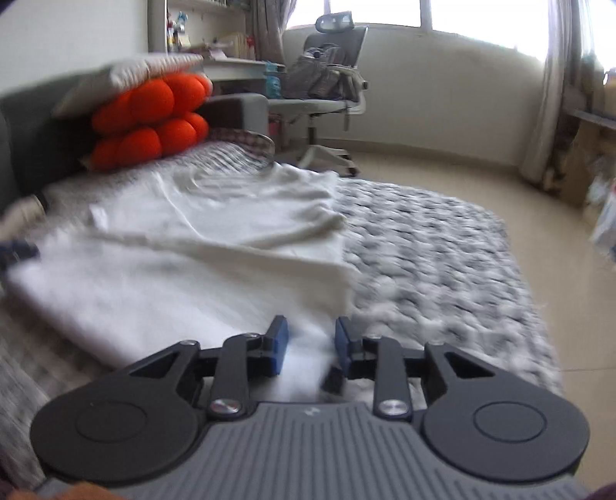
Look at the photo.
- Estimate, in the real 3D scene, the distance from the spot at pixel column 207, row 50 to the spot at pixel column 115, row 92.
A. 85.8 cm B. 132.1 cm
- A
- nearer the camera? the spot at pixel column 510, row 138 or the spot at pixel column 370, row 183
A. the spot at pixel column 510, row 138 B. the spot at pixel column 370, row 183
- B
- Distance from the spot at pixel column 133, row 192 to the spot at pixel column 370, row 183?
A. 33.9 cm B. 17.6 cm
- A
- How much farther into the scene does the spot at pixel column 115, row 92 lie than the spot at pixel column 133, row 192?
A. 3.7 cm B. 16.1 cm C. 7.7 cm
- B
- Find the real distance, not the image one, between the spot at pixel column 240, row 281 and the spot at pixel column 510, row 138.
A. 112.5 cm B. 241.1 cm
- B
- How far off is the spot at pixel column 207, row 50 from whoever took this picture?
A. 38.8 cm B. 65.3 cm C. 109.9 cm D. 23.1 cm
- C
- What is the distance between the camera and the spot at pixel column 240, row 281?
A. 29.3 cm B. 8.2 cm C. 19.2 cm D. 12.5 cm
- C
